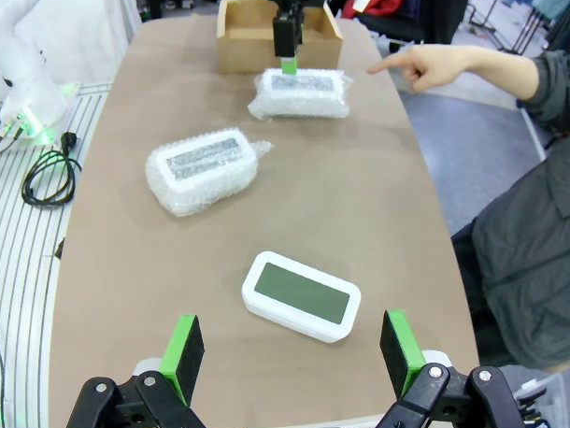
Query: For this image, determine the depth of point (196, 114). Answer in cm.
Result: Around 58.2 centimeters.
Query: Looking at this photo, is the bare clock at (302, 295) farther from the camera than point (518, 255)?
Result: No.
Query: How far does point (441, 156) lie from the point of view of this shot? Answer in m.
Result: Around 1.868 meters.
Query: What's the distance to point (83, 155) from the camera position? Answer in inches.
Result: Around 26.6 inches.
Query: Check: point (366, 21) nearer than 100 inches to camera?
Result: Yes.
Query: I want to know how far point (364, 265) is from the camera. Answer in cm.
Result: Around 46.3 centimeters.
